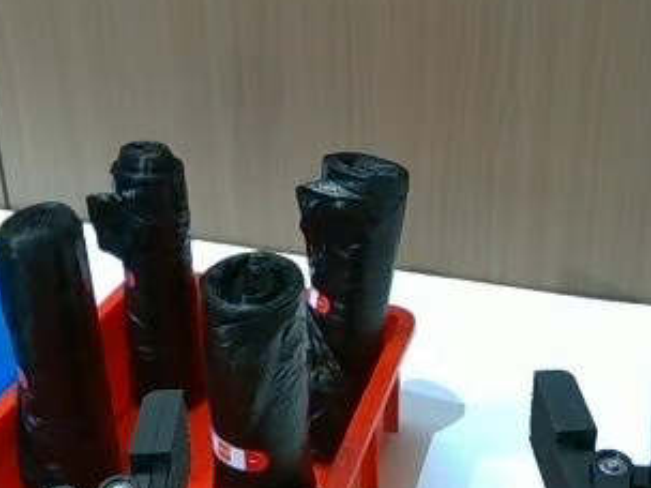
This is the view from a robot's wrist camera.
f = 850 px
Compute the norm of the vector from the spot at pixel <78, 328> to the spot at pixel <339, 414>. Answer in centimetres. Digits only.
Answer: 15.1
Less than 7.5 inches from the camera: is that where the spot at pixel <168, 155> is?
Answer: No.
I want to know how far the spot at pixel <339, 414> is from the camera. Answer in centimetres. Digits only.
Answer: 46.8
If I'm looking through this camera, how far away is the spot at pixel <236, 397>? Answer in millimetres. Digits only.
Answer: 337
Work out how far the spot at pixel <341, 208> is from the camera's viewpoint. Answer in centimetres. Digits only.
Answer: 42.6
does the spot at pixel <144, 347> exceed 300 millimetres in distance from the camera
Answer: Yes.
